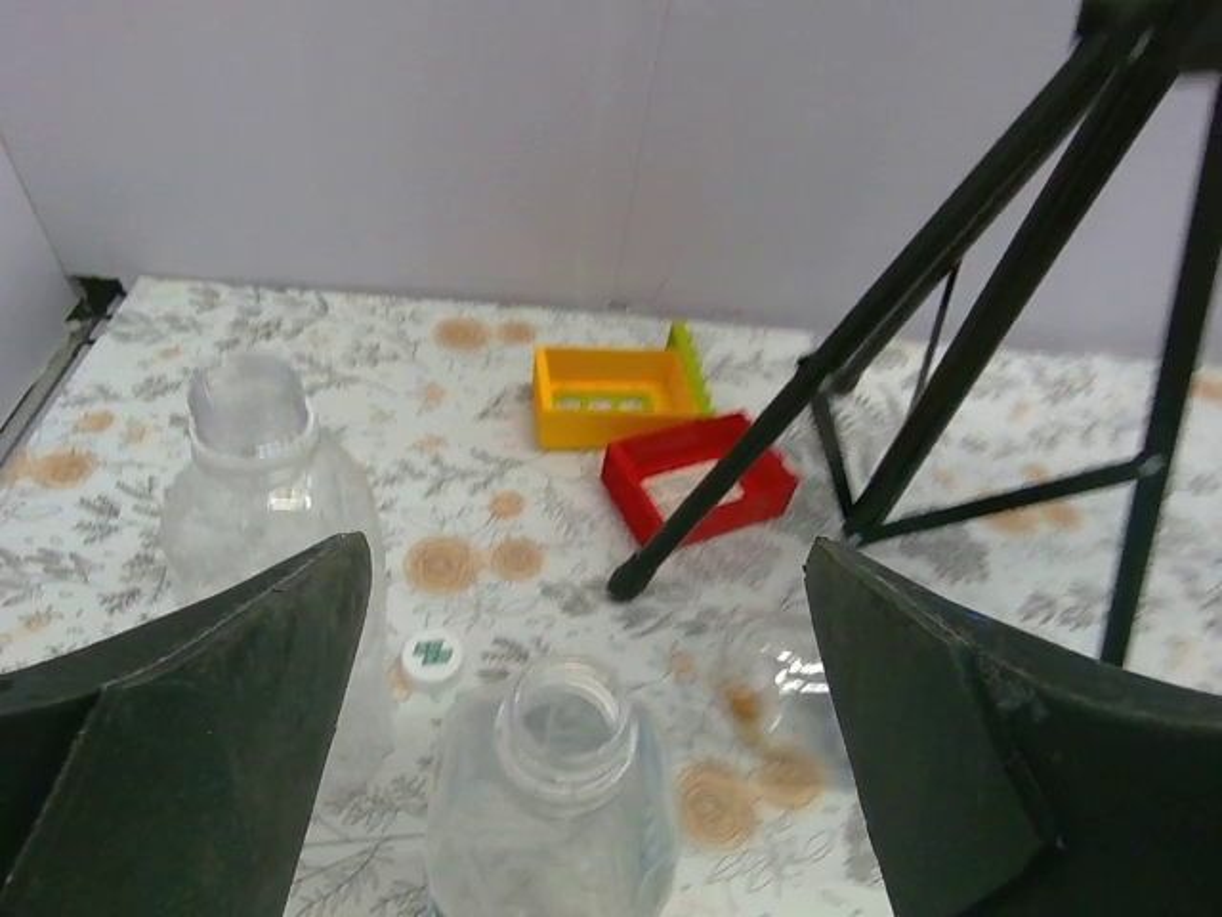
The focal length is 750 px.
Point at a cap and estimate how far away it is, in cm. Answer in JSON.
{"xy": [430, 660], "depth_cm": 35.7}
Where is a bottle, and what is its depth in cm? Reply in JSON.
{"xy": [270, 486], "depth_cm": 19.8}
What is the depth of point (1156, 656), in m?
0.42
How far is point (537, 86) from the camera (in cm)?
46.5
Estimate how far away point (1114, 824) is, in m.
0.06
